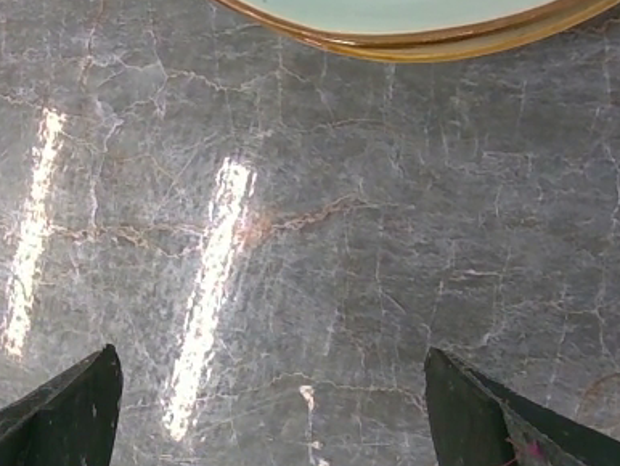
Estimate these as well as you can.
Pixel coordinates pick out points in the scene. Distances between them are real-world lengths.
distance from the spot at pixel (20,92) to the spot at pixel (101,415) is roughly 6 inches
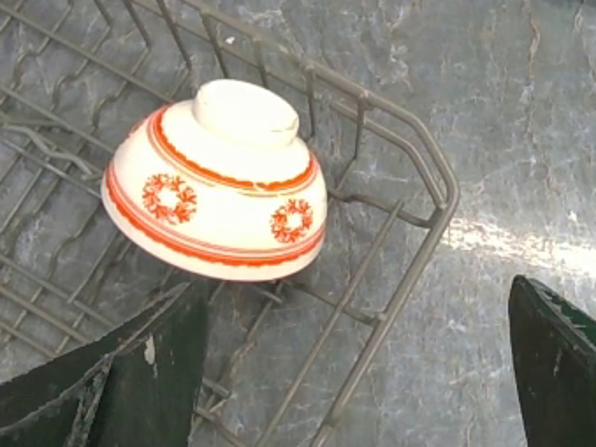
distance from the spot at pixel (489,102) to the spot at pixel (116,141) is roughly 9 inches
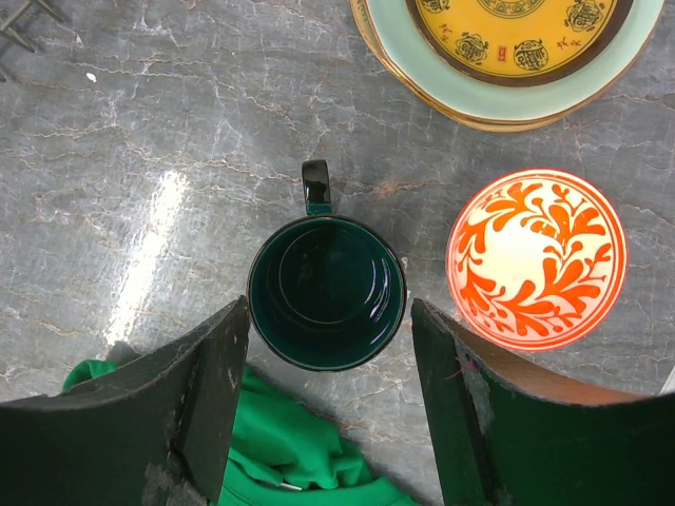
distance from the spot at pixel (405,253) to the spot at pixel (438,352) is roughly 8 inches
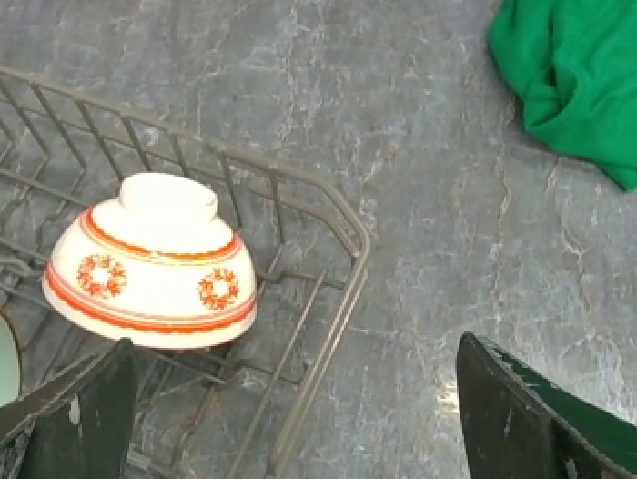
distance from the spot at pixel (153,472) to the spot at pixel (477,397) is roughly 12 inches
